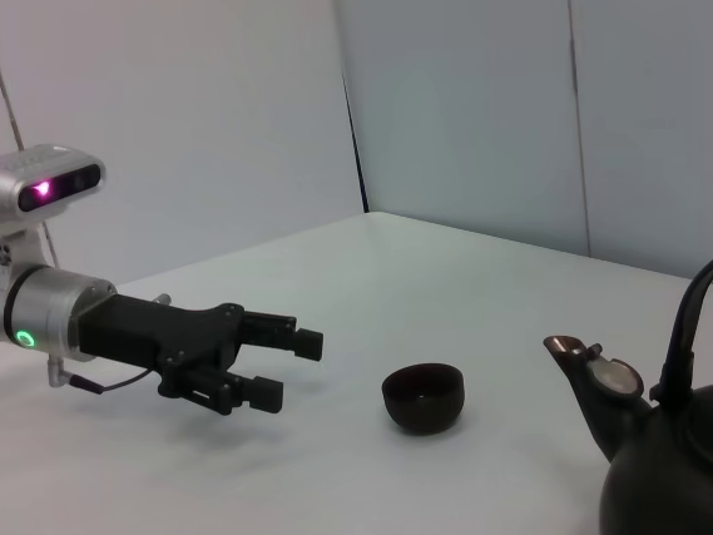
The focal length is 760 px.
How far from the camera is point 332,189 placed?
1.02 metres

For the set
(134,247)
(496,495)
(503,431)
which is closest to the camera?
(496,495)

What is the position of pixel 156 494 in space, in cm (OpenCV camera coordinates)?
(-11.6, 13.2, 44.6)

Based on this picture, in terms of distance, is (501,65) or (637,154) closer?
(637,154)

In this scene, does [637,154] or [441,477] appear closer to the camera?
[441,477]

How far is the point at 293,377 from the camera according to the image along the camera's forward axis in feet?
1.87

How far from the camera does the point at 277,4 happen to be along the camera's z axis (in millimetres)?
927

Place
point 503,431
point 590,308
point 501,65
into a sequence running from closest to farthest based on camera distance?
1. point 503,431
2. point 590,308
3. point 501,65

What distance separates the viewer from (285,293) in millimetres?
765

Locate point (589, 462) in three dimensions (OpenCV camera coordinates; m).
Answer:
(0.125, 0.105, 0.408)

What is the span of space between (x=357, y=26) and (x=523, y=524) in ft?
2.36

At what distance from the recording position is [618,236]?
69.9 cm

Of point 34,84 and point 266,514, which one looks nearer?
point 266,514

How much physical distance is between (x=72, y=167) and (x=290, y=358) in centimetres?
21.7

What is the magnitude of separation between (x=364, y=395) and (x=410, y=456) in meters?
0.09

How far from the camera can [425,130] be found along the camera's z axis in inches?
35.17

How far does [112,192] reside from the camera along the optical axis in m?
0.86

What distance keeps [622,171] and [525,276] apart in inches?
4.96

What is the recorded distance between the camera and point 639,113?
63.7 cm

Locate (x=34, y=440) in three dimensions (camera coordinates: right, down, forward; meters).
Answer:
(-0.225, 0.121, 0.540)

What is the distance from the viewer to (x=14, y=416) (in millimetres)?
584

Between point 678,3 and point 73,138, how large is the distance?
60.6 centimetres

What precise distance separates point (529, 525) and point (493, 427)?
0.09 meters
